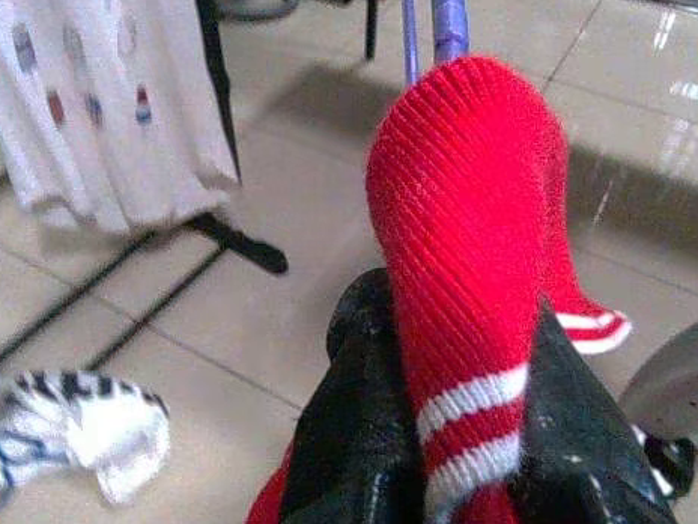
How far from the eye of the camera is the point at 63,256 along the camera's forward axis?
1142mm

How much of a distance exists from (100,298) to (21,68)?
424 millimetres

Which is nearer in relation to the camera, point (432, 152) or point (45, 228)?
point (432, 152)

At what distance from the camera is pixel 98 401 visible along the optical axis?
92.7cm

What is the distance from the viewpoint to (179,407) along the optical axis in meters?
0.972

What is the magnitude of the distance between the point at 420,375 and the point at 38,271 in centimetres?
120.0

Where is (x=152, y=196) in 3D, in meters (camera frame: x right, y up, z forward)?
(-0.314, 0.104, 1.000)

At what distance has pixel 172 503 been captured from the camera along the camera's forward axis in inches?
34.98

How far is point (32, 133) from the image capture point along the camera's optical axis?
867mm

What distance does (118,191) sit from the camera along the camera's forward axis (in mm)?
979

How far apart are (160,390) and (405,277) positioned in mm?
997

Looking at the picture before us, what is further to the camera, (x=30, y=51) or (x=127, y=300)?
(x=127, y=300)

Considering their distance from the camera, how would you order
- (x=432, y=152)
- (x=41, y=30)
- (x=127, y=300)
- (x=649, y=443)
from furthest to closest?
(x=127, y=300) → (x=41, y=30) → (x=649, y=443) → (x=432, y=152)

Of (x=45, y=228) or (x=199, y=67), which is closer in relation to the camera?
(x=199, y=67)

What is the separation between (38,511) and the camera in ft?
2.907

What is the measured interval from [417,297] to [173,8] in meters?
0.861

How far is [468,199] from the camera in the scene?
0.195 ft

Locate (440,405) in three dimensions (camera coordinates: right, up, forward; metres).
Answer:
(0.009, -0.014, 0.057)

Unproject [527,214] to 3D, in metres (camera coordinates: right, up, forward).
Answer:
(0.018, 0.005, 0.062)

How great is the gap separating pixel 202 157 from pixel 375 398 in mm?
985

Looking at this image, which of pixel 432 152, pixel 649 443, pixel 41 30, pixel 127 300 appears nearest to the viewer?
pixel 432 152

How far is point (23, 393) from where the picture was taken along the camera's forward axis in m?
0.940
